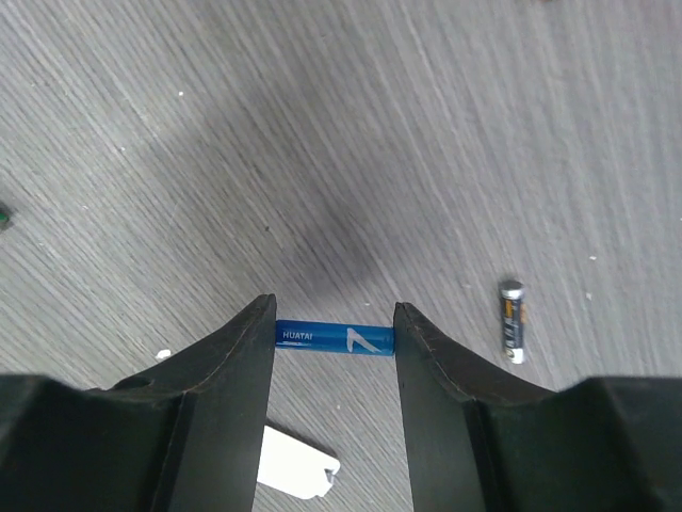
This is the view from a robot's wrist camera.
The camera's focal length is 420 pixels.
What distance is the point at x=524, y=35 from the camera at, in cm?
About 15.7 cm
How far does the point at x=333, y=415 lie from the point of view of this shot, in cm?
About 19.5 cm
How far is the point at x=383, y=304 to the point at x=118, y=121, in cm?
About 12.0 cm
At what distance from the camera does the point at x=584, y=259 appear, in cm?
About 20.4 cm
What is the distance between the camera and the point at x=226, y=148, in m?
About 0.142 m
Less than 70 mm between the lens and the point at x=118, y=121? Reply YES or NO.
NO
